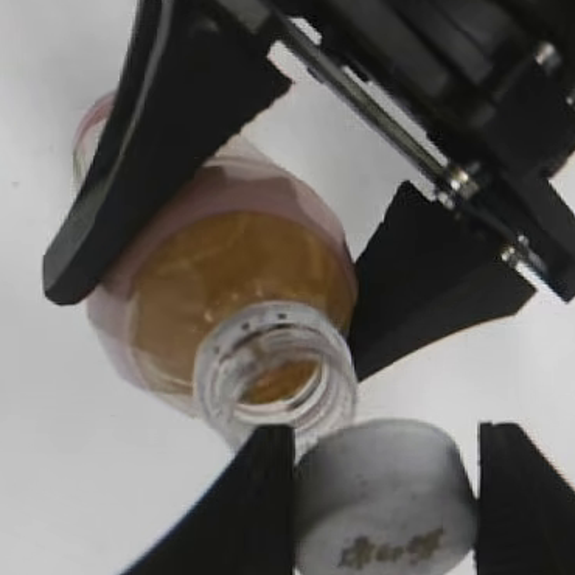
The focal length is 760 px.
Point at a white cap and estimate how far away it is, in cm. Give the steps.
Location: (386, 512)
Edges: (298, 512), (476, 504)
Apparent size = √((476 - 298)² + (512 - 504)²) = 178 px
Real size ≈ 2.6 cm
Distance = focal length · real size / apparent size = 760 · 2.6 / 178 = 11.1 cm
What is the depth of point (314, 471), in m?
0.110
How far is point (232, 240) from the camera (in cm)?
15.7
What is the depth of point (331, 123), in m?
0.332
